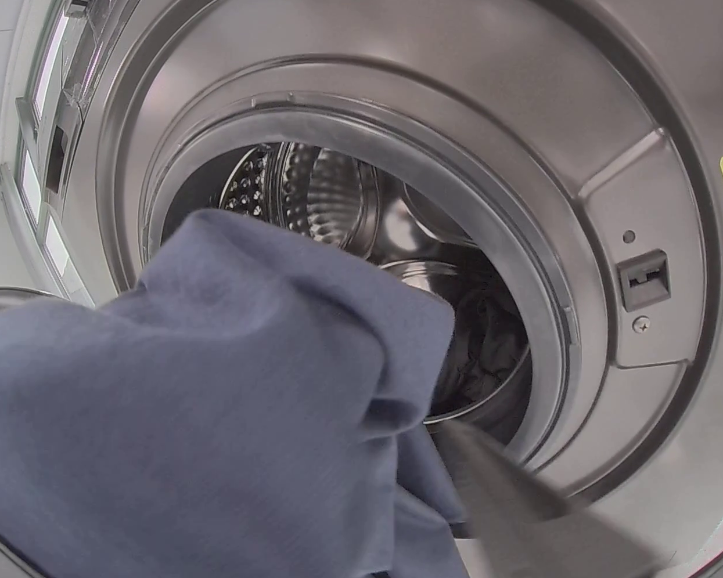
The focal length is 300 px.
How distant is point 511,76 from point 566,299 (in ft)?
0.30

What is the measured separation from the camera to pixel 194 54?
0.405ft

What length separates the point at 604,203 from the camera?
0.307ft

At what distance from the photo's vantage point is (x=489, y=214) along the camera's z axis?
111 mm

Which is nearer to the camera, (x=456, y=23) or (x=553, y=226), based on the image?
(x=456, y=23)

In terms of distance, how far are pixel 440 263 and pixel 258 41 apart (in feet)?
1.23

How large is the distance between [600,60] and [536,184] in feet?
0.17

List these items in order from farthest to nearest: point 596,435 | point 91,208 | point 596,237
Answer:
point 91,208 > point 596,435 > point 596,237

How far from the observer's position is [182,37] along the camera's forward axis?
0.388 ft

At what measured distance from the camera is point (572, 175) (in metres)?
0.10

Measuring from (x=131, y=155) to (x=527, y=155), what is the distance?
0.847ft

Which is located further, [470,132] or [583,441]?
[583,441]

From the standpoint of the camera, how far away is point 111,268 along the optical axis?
0.893 ft

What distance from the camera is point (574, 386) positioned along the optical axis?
0.433ft

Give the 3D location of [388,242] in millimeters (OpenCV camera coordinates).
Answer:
(41, -69, 447)

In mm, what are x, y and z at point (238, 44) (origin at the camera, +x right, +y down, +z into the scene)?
(-61, -119, 114)

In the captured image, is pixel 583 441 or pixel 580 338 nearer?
pixel 580 338

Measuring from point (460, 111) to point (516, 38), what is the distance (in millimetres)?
35

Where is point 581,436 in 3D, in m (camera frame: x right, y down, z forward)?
(0.129, 0.090, 0.145)

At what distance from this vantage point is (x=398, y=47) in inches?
3.74

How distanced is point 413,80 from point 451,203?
5.2 centimetres

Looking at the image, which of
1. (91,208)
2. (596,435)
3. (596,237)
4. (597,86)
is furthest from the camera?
(91,208)

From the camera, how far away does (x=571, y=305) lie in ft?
0.38
